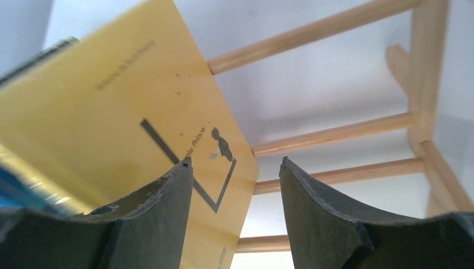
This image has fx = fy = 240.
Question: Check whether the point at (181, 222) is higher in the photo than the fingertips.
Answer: no

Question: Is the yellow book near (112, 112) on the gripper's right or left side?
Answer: left

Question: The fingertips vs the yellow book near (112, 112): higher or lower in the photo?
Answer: lower

